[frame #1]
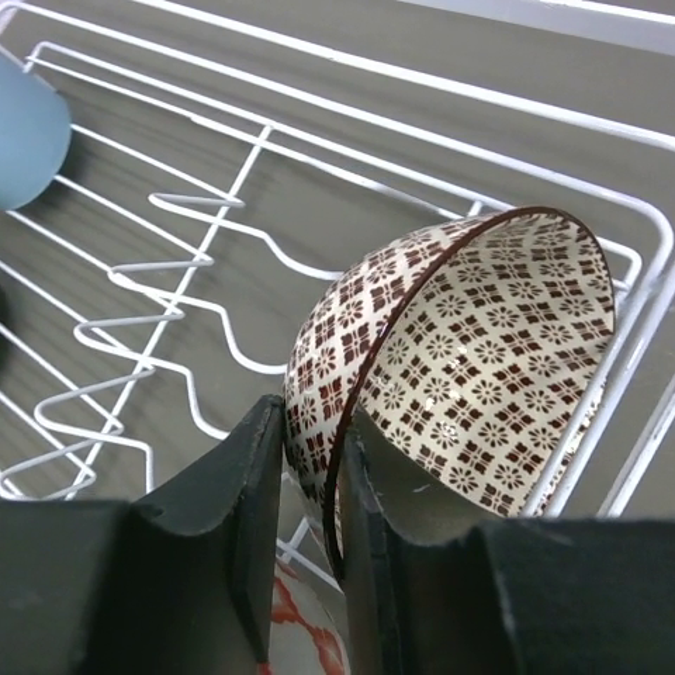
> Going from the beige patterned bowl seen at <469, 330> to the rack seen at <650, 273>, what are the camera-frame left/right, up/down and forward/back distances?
7.8 cm right, 2.2 cm up, 2.6 cm forward
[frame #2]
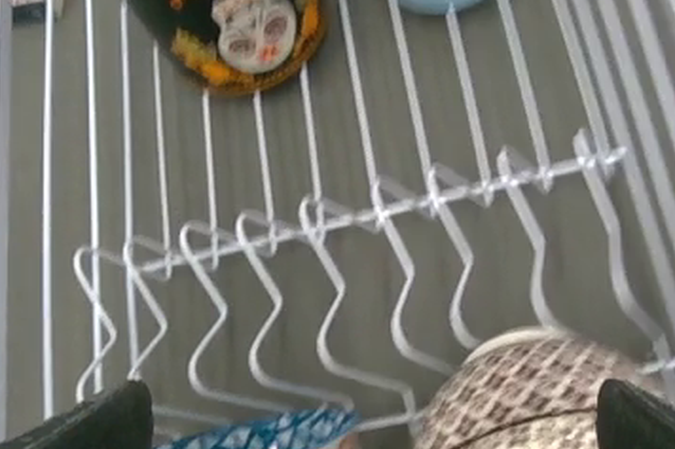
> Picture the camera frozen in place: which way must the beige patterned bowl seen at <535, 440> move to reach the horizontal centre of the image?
left
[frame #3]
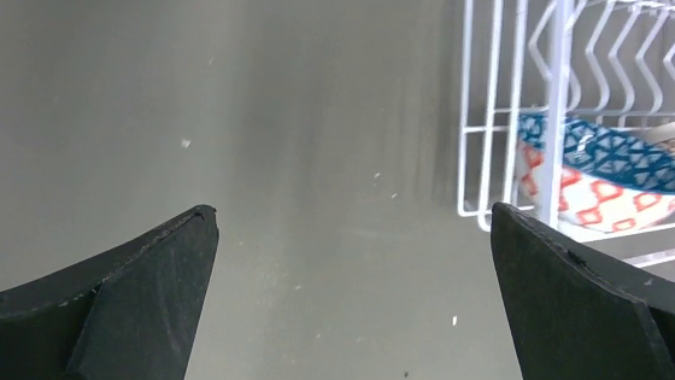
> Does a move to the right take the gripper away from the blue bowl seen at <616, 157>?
no
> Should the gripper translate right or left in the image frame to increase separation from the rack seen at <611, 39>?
left
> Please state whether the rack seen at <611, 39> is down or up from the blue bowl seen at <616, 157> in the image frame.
up
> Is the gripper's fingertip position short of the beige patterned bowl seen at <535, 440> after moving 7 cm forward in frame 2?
no
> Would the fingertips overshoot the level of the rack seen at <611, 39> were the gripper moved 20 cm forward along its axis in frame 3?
no
